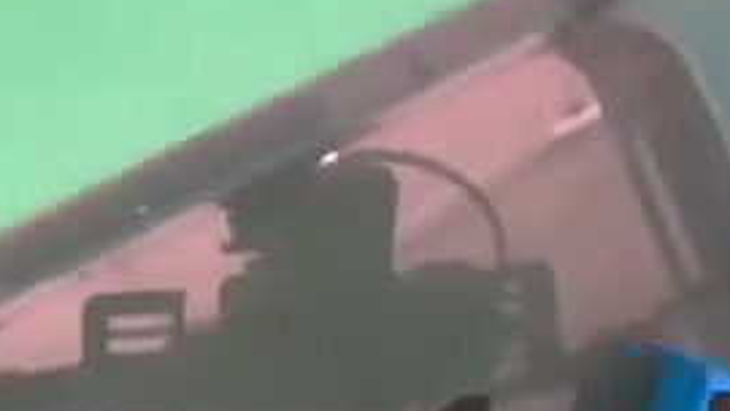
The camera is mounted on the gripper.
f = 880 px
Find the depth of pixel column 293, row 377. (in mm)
182 mm
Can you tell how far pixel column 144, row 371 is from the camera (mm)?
179 mm
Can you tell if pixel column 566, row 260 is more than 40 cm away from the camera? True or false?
false
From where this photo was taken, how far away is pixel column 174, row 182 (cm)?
17.9 cm
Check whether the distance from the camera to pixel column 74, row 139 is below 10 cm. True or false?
false
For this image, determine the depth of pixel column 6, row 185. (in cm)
17.6 cm
